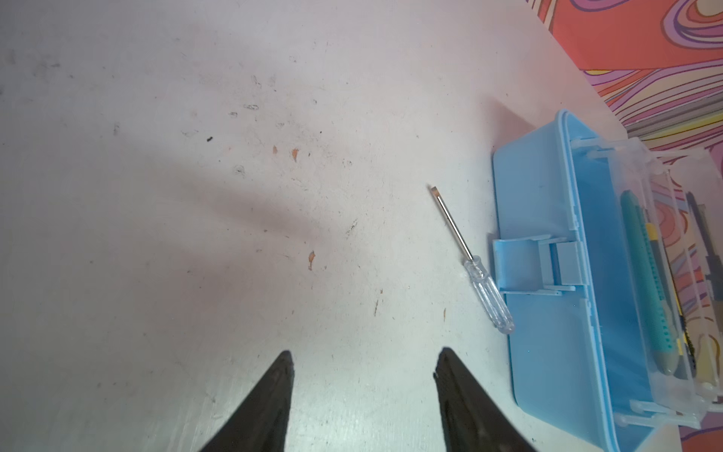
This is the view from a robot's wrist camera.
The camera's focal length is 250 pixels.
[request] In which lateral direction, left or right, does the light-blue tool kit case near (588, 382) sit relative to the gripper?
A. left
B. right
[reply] B
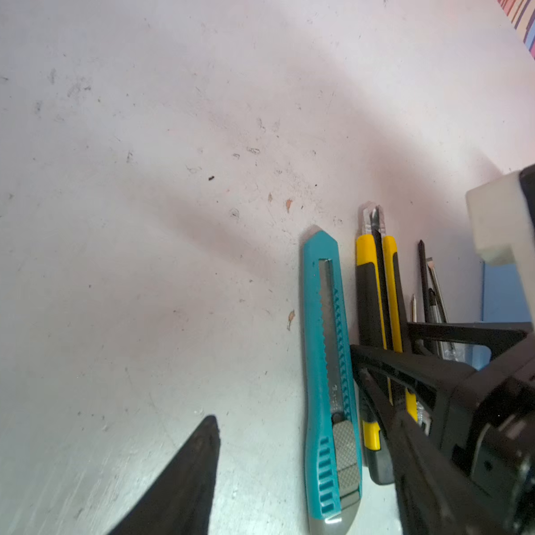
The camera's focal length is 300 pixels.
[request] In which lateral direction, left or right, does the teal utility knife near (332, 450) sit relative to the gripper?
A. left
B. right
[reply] B
